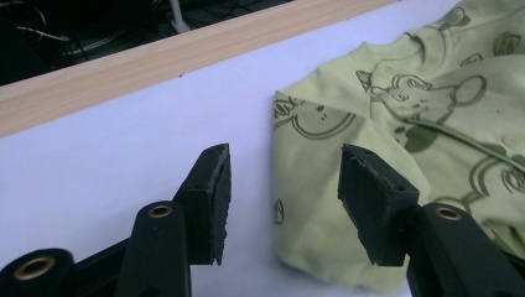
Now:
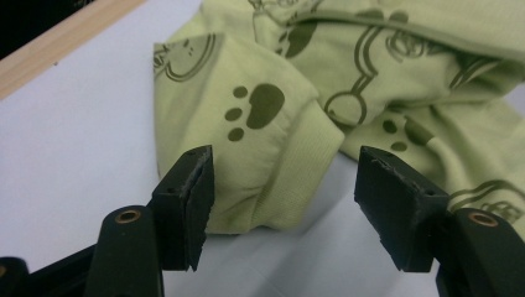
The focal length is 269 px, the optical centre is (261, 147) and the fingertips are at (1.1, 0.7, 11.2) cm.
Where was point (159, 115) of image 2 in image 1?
[282, 161]
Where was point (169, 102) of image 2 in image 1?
[295, 152]
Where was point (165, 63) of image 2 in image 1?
[291, 115]
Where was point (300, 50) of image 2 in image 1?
[419, 149]
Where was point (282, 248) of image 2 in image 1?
out of view
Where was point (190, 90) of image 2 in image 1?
[320, 151]
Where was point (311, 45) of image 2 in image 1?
[431, 150]
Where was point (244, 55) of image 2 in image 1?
[379, 141]
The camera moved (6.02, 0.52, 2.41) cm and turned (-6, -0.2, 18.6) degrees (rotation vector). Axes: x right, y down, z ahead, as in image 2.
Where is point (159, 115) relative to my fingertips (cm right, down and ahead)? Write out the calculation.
Same point in image 1: (282, 161)
Lens distortion: small
With the camera's turn undone = (282, 161) rotated by (6, 0.2, -18.6) degrees = (282, 126)
Parallax in x = 282 - 159 = 123 px
Pixels from centre = 282 - 261 = 21 px
Depth = (focal length * move right - pixels from centre * move ahead) / parallax = (269 * 6.02 - 21 * 2.41) / 123 = (1619.38 - 50.61) / 123 = 1568.77 / 123 = 12.8 cm
Right of the camera = (x - centre x) * depth / focal length = (159 - 261) * 12.8 / 269 = -4.9 cm
Down from the camera = (y - centre y) * depth / focal length = (115 - 147) * 12.8 / 269 = -1.5 cm
From the fingertips = (right, down, depth) - fingertips = (-4.9, -1.5, 12.8) - (1.1, 0.7, 11.2) = (-6.0, -2.2, 1.6) cm
Between the fingers? no
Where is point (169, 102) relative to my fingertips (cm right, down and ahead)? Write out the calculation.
Same point in image 1: (295, 152)
Lens distortion: small
With the camera's turn undone = (295, 152) rotated by (6, 0.2, -18.6) degrees = (291, 113)
Parallax in x = 291 - 169 = 122 px
Pixels from centre = 291 - 261 = 30 px
Depth = (focal length * move right - pixels from centre * move ahead) / parallax = (269 * 6.02 - 30 * 2.41) / 122 = (1619.38 - 72.3) / 122 = 1547.08 / 122 = 12.7 cm
Right of the camera = (x - centre x) * depth / focal length = (169 - 261) * 12.7 / 269 = -4.3 cm
Down from the camera = (y - centre y) * depth / focal length = (102 - 147) * 12.7 / 269 = -2.1 cm
From the fingertips = (right, down, depth) - fingertips = (-4.3, -2.1, 12.7) - (1.1, 0.7, 11.2) = (-5.4, -2.8, 1.5) cm
Between the fingers? no
